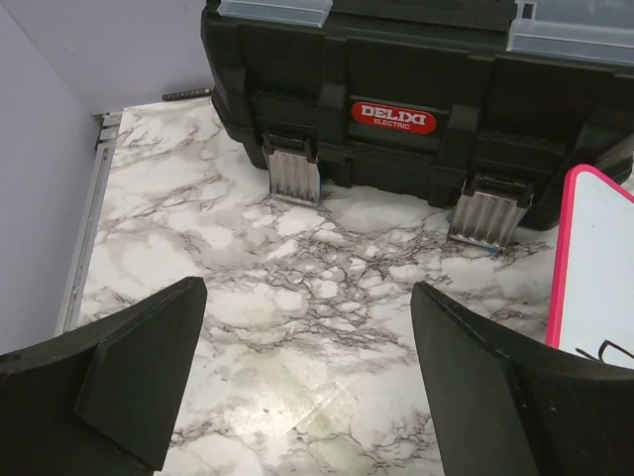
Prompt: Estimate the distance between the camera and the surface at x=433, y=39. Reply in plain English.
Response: In camera coordinates, the surface at x=433, y=39 has a depth of 306 millimeters.

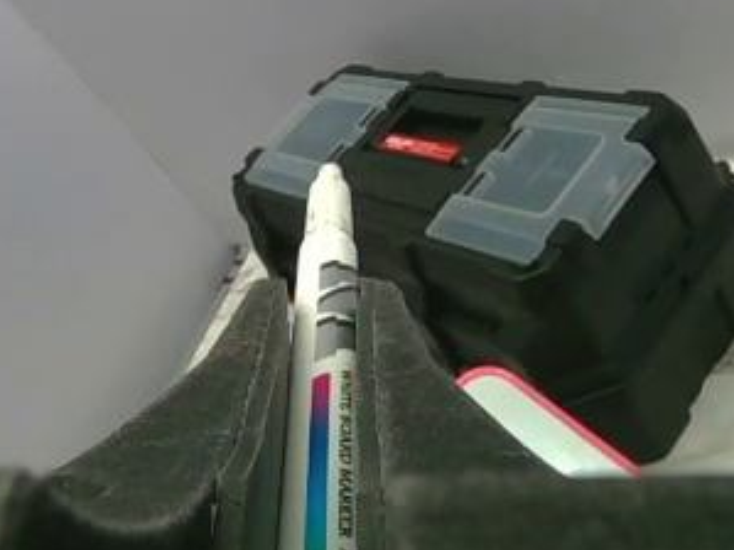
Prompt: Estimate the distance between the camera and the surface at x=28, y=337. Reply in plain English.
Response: In camera coordinates, the surface at x=28, y=337 has a depth of 998 millimeters.

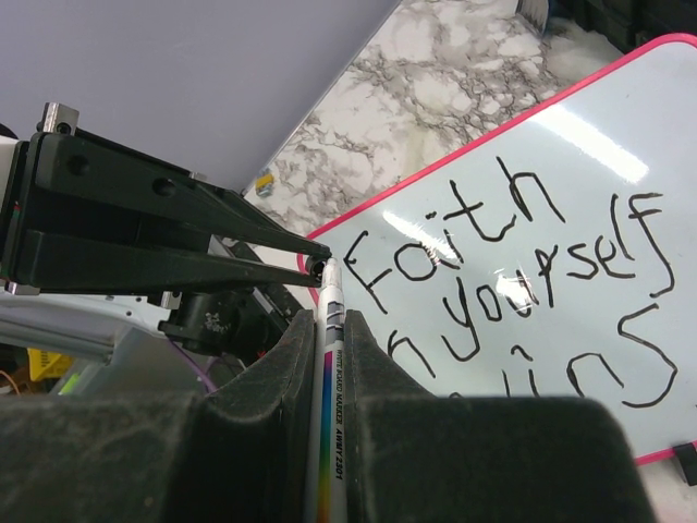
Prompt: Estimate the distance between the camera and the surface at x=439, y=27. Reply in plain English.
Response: In camera coordinates, the surface at x=439, y=27 has a depth of 651 millimeters.

